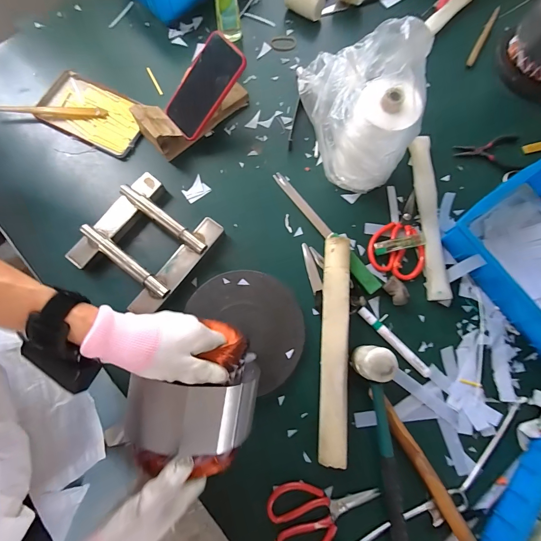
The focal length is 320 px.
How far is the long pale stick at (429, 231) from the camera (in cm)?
55.7
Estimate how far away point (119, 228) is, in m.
0.514
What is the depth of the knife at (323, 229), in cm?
55.9
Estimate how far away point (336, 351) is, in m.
0.478
